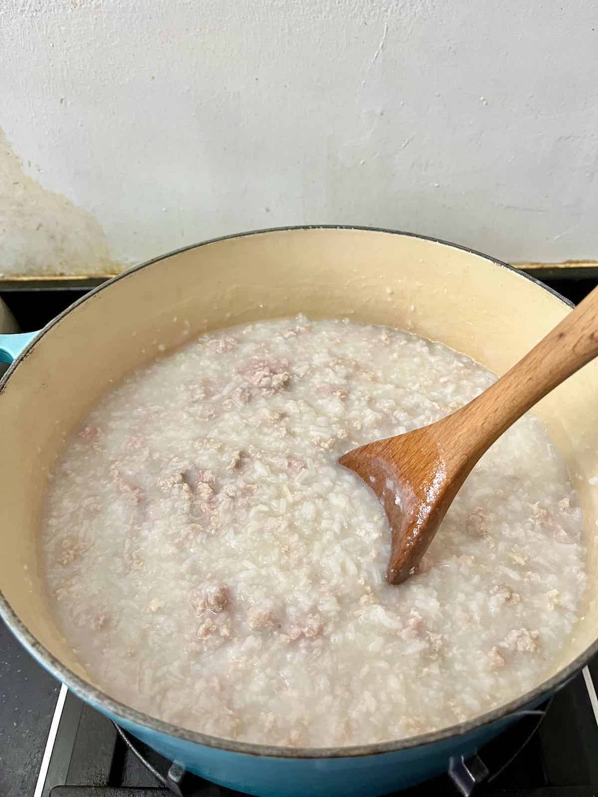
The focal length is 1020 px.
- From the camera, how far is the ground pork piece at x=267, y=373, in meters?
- It's about 0.497 meters away.
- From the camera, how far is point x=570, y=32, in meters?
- It's about 0.462 meters away.
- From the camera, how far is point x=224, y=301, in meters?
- It's about 0.521 meters away.
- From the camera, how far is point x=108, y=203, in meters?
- It's about 0.536 meters away.
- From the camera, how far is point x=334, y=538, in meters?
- It's about 0.428 meters away.
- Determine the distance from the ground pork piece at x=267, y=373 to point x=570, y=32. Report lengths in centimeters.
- 21.0 centimeters
